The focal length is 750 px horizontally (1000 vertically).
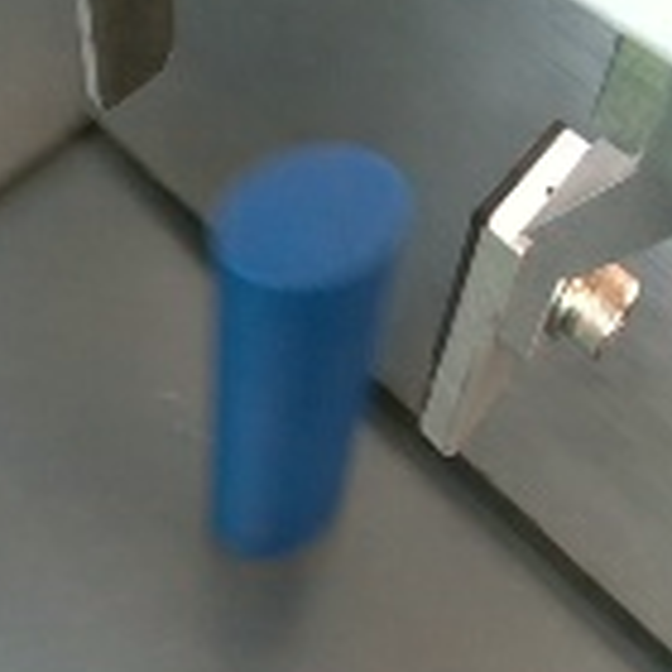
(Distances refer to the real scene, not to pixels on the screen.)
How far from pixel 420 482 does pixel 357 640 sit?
0.177 ft

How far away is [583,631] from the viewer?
258 millimetres

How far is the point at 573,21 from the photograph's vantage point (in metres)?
0.270

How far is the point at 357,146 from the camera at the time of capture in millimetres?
293

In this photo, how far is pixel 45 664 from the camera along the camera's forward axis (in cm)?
22.1

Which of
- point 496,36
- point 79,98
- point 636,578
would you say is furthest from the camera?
point 79,98

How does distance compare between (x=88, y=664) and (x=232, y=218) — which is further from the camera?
(x=88, y=664)

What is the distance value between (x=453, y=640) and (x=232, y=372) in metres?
0.106

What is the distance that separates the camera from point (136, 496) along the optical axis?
256 millimetres

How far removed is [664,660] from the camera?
0.257 meters

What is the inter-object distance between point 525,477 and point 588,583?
35 mm

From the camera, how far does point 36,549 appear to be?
0.786ft

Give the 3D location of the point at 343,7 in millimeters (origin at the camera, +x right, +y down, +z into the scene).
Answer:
(2, -96, 299)

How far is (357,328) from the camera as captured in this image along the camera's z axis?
7.62 inches

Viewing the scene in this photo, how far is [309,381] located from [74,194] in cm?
18.1

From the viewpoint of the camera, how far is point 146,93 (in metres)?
0.331

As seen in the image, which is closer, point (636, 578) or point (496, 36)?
point (636, 578)

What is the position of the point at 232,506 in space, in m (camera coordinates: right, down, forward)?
(-0.033, 0.040, 0.236)

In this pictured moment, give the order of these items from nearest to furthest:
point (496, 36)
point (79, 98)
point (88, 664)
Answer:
1. point (88, 664)
2. point (496, 36)
3. point (79, 98)

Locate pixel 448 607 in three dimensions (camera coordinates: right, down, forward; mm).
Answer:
(37, 67, 254)

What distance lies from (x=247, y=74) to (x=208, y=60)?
2.0 centimetres

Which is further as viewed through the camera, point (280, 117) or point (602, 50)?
point (280, 117)

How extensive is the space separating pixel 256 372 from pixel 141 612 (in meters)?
0.084
